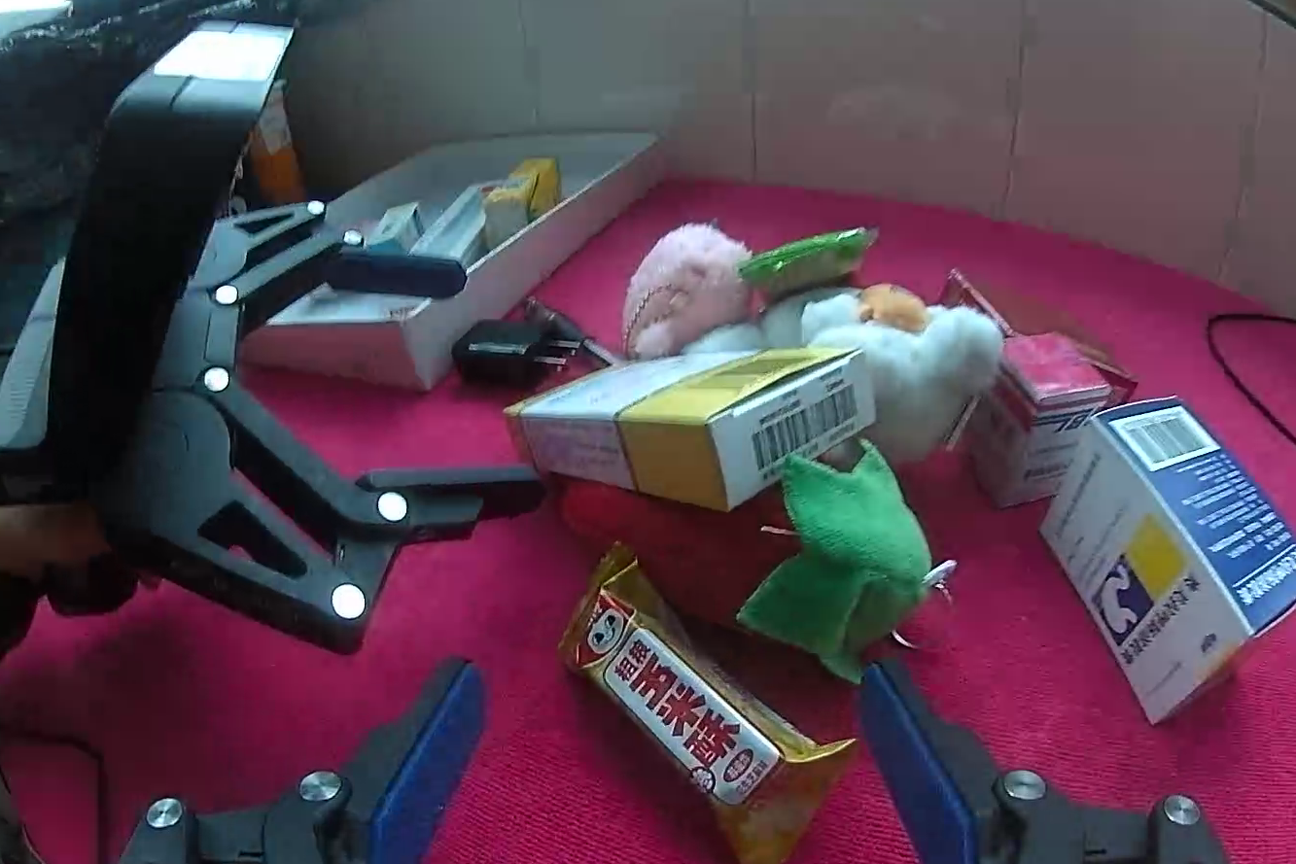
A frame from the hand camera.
Question: relative to the blue-and-white box at x=1176, y=555, is the pink plush at x=685, y=288 left or right in the picture?
Answer: left

Question: Horizontal position check: is the white plush at x=924, y=365 right or left of the black plug in the image?
Answer: right

Question: Looking at the black plug, would the blue-and-white box at x=1176, y=555 have to come closer to the camera or go farther from it to end up there?
Answer: farther

Question: Is the pink plush at x=685, y=288 wider than a width of 1in? Write 1 for yes and 0 for no.
Answer: 1

